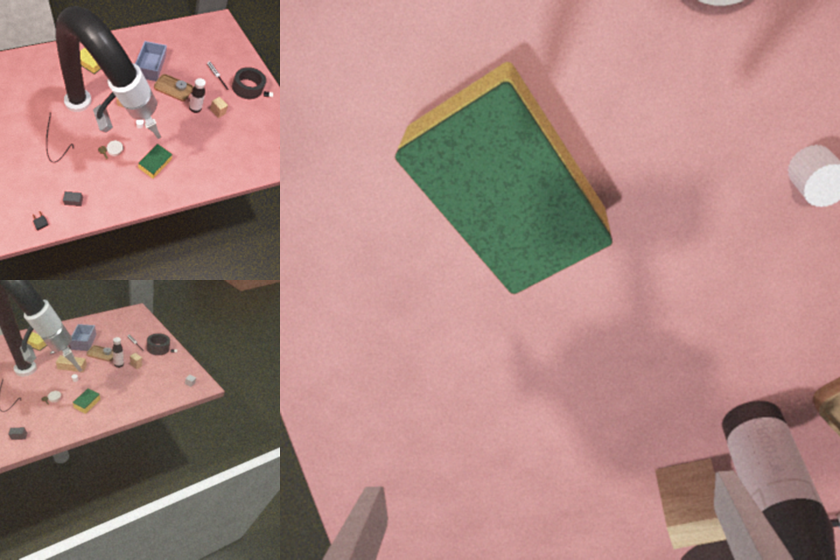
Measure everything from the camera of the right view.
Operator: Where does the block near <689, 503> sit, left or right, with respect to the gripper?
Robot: right
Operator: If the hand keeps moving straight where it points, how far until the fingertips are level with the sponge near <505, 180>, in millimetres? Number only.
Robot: 135
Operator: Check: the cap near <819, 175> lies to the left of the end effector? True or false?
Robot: false
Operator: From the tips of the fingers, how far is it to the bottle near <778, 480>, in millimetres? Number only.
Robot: 258
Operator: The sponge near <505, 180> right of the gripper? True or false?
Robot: false
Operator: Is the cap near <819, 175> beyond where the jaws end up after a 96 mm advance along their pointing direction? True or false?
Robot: true
